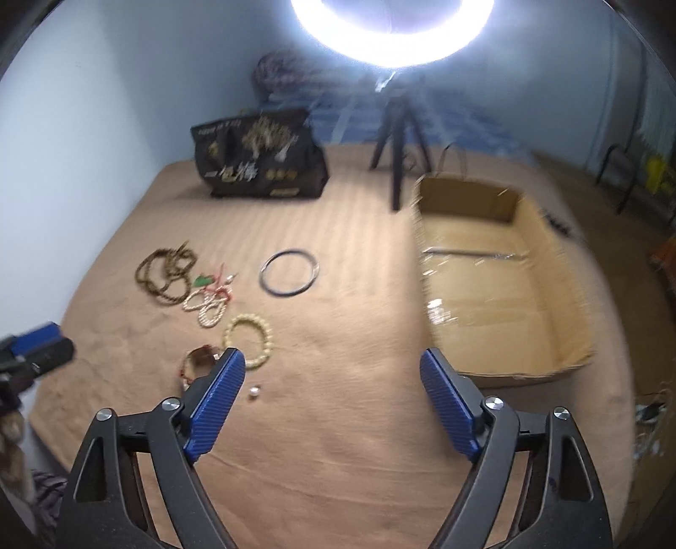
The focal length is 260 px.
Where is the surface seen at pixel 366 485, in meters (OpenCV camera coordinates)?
(0.029, 0.171, 0.167)

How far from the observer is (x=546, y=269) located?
0.238 meters

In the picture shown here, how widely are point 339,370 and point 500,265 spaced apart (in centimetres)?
23.7

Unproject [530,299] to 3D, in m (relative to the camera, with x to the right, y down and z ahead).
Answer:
(0.240, 0.022, 0.247)

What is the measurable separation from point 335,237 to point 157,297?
0.270 meters

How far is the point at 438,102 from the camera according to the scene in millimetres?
853

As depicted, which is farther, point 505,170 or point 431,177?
point 505,170

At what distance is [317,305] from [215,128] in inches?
13.68

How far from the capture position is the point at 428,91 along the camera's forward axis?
3.282 ft

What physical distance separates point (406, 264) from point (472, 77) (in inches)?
60.49

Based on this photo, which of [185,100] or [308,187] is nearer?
[308,187]

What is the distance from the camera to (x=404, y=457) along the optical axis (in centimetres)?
17.8

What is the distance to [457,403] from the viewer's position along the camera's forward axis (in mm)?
71

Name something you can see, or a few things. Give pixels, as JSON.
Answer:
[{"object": "cardboard box", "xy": [562, 296]}, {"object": "red bangle", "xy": [197, 362]}, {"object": "thin metal bangle", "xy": [290, 274]}, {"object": "ring light", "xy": [392, 29]}, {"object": "pale bead bracelet", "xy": [248, 340]}]

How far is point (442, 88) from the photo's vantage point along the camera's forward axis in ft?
3.585

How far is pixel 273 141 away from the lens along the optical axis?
1.156 ft

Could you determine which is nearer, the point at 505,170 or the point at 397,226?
the point at 397,226

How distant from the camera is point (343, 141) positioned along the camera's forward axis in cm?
58.5
